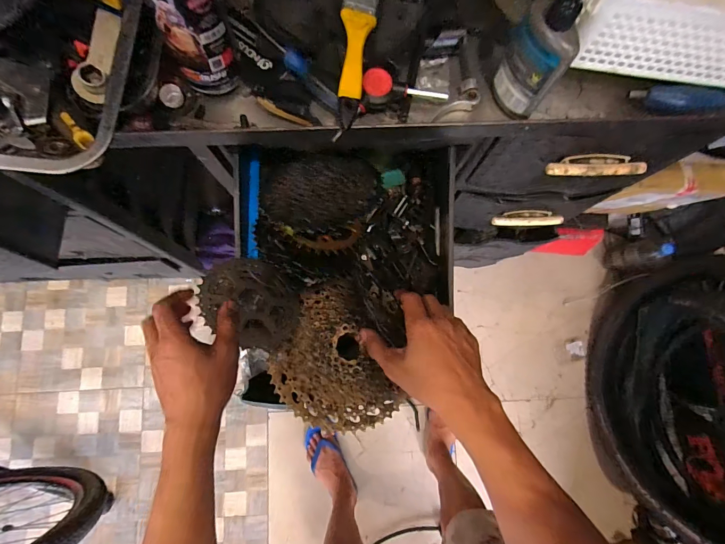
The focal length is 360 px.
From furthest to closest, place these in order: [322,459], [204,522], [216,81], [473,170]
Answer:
[322,459], [473,170], [216,81], [204,522]

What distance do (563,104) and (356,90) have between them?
235 mm

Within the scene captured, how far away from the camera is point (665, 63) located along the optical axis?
1.155 ft

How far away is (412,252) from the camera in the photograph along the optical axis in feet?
1.820

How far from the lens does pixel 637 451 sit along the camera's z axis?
1110 mm

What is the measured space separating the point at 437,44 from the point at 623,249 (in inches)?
42.24

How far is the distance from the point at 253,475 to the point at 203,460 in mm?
948

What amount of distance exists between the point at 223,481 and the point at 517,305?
111.3 centimetres

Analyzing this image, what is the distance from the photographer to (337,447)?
1.114 m

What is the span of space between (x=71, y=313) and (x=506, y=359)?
1.449 metres

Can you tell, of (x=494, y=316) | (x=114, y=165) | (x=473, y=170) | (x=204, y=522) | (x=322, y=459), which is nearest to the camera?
(x=204, y=522)

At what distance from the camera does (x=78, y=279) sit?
1193 millimetres

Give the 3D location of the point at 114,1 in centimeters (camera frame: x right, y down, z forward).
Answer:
(-21.0, -22.9, 30.2)

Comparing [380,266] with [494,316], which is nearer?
[380,266]

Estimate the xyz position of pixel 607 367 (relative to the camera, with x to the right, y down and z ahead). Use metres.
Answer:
(0.800, 0.311, 1.167)

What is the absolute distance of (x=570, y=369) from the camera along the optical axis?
1.200 metres

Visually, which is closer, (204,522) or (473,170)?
(204,522)

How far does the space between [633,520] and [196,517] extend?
141.1 centimetres

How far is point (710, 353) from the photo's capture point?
0.993 metres

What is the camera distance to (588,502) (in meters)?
1.181

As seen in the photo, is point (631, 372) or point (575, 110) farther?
point (631, 372)

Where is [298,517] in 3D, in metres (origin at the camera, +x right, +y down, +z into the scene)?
(-0.198, 0.757, 1.102)

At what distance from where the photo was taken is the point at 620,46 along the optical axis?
0.341m
